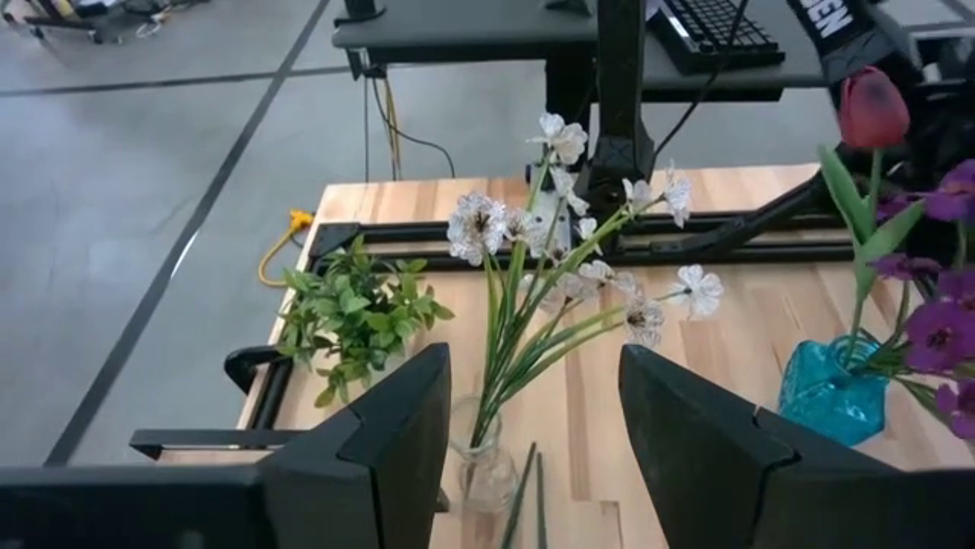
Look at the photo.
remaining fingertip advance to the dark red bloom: 10.4 inches
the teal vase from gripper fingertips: 17.0 inches
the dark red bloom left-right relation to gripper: right
